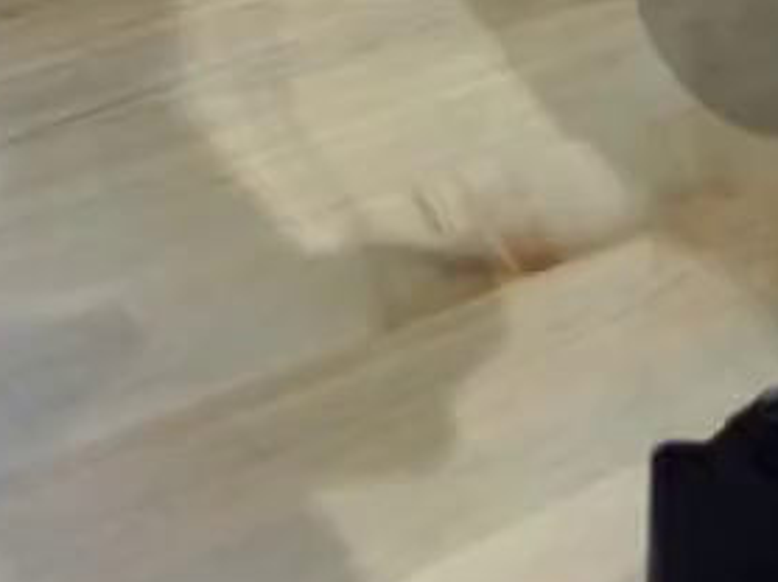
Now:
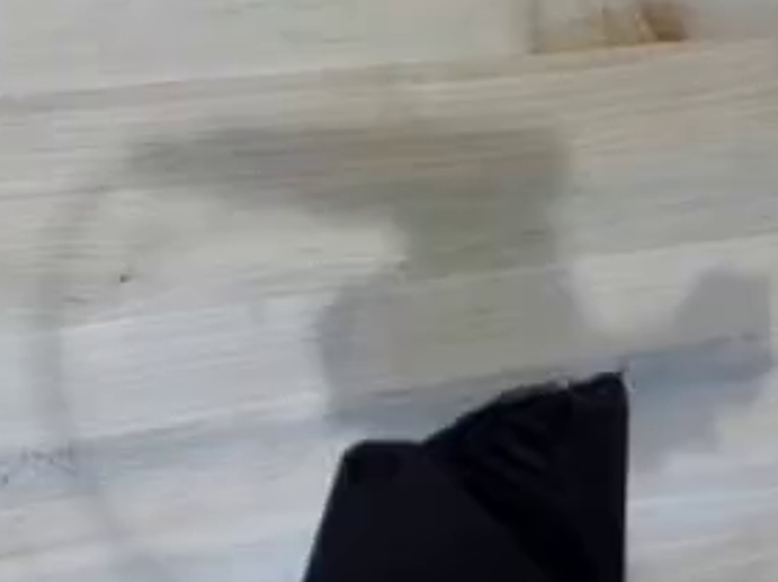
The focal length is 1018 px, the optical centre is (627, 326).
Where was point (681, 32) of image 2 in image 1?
[548, 256]
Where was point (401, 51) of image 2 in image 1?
[225, 374]
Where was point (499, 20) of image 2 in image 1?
[340, 302]
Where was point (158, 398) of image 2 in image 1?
out of view
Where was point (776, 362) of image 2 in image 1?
hidden
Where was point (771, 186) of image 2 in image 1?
[666, 396]
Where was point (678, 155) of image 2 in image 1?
[568, 394]
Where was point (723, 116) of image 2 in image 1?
[607, 337]
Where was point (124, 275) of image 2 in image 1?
out of view
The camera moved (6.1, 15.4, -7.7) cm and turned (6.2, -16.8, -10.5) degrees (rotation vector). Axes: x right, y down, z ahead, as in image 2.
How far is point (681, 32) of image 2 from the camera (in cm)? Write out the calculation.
Match in image 1: (548, 256)
Lens distortion: small
Corrected for the turn = (548, 256) rotated by (-6.2, 16.8, 10.5) degrees = (853, 381)
Disparity in y = 381 - 32 = 349 px
Pixels from centre = 381 - 326 = 55 px
Depth = (focal length * move down - pixels from centre * move ahead) / disparity = (1018 * 15.4 - 55 * (-7.7)) / 349 = (15677.2 - (-423.5)) / 349 = 16100.7 / 349 = 46.1 cm
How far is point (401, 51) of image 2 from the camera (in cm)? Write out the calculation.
Match in image 1: (225, 374)
Lens distortion: small
Corrected for the turn = (225, 374) rotated by (-6.2, 16.8, 10.5) degrees = (528, 435)
Disparity in y = 435 - 51 = 384 px
Pixels from centre = 435 - 326 = 109 px
Depth = (focal length * move down - pixels from centre * move ahead) / disparity = (1018 * 15.4 - 109 * (-7.7)) / 384 = (15677.2 - (-839.3)) / 384 = 16516.5 / 384 = 43.0 cm
